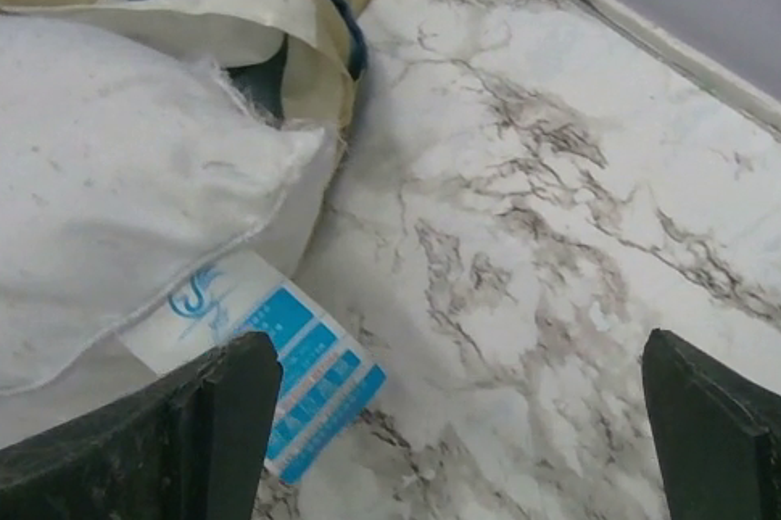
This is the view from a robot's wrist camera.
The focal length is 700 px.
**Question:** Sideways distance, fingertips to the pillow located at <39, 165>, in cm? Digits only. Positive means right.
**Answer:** -12.5

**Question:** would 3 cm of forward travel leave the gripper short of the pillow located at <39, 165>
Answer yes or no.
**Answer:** yes

